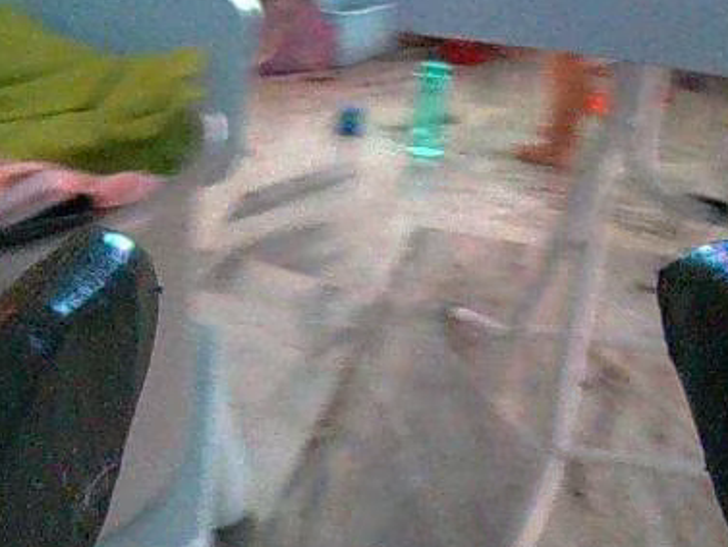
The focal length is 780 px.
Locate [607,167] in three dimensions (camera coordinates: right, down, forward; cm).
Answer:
(24.5, -10.7, 79.0)

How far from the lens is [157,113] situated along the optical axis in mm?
538

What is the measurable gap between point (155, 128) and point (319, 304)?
0.779 m

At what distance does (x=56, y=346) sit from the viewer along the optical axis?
0.071 m

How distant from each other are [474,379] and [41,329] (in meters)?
1.119

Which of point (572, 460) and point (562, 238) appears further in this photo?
point (572, 460)

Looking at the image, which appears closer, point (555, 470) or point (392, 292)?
point (555, 470)

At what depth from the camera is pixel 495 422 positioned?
1098 mm

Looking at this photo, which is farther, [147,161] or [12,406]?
[147,161]

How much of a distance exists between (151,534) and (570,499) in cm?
59.3

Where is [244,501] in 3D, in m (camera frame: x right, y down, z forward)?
(-0.143, 0.271, 0.952)

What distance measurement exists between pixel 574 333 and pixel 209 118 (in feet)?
1.656

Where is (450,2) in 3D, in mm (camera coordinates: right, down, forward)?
(39, -121, 348)

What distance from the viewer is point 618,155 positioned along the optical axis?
0.806 meters

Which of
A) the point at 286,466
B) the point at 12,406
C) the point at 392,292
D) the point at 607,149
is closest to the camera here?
the point at 12,406

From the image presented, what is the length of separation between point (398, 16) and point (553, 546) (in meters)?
0.765

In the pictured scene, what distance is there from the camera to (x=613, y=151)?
0.786 metres

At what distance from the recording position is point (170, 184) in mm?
462

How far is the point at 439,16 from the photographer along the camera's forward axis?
35.3 cm

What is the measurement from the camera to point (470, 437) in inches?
42.24

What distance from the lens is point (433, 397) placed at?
44.52 inches

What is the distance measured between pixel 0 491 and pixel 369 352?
1.144 metres

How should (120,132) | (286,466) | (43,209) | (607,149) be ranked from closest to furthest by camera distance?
(43,209), (120,132), (607,149), (286,466)
